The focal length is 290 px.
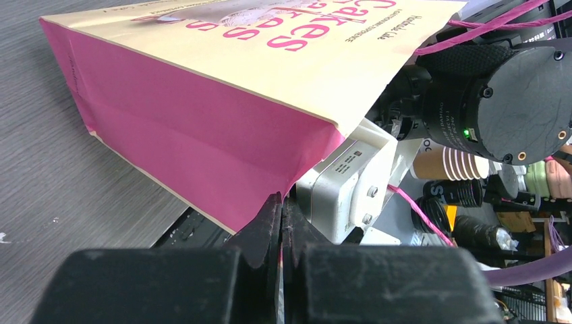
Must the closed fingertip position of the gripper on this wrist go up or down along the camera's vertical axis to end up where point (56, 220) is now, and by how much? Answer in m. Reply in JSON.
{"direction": "down", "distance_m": 0.033}

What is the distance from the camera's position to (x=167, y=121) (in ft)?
0.539

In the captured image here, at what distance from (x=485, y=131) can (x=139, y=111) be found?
19.2cm

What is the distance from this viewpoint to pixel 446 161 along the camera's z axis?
679 millimetres

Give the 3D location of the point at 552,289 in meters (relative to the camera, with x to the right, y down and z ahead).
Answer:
(2.185, 1.034, 2.370)

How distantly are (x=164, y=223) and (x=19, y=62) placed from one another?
7.83 inches

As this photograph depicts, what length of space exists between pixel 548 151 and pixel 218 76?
0.161m

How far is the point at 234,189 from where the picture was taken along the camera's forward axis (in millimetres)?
156

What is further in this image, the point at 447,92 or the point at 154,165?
the point at 154,165

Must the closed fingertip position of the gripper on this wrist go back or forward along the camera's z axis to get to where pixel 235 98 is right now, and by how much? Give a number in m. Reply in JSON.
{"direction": "back", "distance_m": 0.027}

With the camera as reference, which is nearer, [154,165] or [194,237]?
[154,165]

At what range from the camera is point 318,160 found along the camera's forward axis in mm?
111

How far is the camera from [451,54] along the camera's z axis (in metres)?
0.171

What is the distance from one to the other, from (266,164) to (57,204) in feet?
0.796

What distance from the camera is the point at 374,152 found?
13.9 centimetres

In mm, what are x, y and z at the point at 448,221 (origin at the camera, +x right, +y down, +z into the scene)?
(414, 146, 738)

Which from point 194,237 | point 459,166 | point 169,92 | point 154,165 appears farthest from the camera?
point 459,166

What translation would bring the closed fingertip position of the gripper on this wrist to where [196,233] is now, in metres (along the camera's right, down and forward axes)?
(-0.105, 0.066, 0.200)

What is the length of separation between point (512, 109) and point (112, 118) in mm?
245

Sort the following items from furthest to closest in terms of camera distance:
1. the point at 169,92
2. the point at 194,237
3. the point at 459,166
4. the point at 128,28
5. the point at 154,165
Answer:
the point at 459,166 → the point at 194,237 → the point at 154,165 → the point at 128,28 → the point at 169,92

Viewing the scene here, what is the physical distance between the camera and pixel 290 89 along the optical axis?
114 mm

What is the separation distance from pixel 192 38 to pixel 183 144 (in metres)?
0.058

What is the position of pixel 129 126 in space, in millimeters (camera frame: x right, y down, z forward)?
(-108, -26, 200)

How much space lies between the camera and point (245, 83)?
0.119 m

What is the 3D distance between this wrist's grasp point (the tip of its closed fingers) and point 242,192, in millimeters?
21

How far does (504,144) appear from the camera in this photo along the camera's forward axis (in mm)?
140

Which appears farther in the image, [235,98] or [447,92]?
[447,92]
